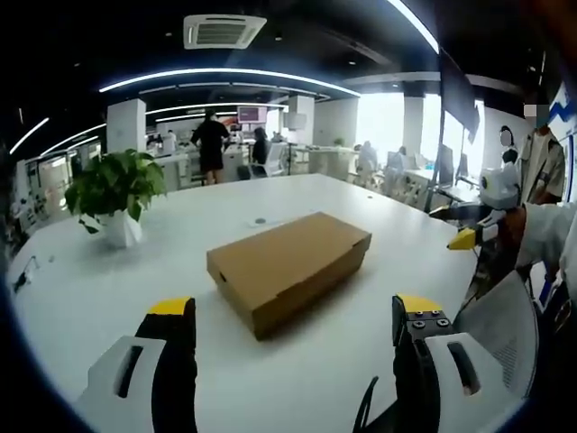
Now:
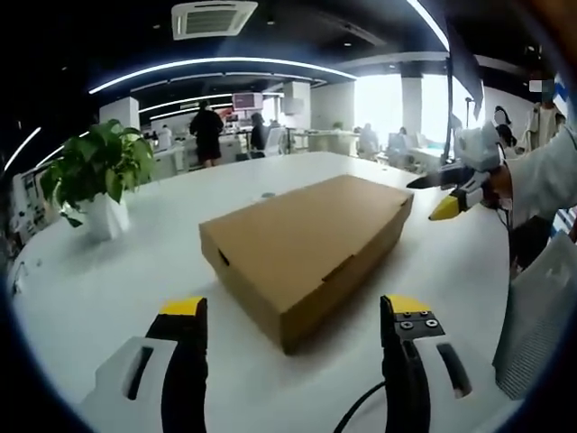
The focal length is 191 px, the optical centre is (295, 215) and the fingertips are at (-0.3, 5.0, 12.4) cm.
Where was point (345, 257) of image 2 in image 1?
[300, 281]
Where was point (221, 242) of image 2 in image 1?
[222, 266]
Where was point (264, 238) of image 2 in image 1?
[252, 264]
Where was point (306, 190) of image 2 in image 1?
[291, 225]
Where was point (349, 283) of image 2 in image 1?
[304, 297]
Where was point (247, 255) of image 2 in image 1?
[240, 275]
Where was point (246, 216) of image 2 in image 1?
[243, 247]
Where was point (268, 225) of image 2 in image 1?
[256, 255]
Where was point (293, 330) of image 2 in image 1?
[261, 323]
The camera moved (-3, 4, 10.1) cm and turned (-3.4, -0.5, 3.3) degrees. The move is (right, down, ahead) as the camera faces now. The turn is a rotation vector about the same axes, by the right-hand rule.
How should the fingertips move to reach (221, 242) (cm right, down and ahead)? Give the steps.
Match in image 1: (222, 266)
Lens distortion: too large to triangulate
Depth ≈ 17.9 cm
Right of the camera ≈ -7.4 cm
Down from the camera ≈ 2.7 cm
From the fingertips = (right, down, depth) - fingertips = (-7.4, 2.7, 17.9) - (-0.3, 5.0, 12.4) = (-7.1, -2.3, 5.5) cm
Between the fingers? no
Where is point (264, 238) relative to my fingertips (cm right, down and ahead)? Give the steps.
Match in image 1: (252, 264)
Lens distortion: too large to triangulate
Depth ≈ 18.4 cm
Right of the camera = (x - centre x) × depth / focal length = (264 - 295) × 18.4 / 191 = -3.0 cm
Down from the camera = (y - centre y) × depth / focal length = (238 - 215) × 18.4 / 191 = 2.2 cm
From the fingertips = (right, down, depth) - fingertips = (-3.0, 2.2, 18.4) - (-0.3, 5.0, 12.4) = (-2.7, -2.8, 6.0) cm
Between the fingers? no
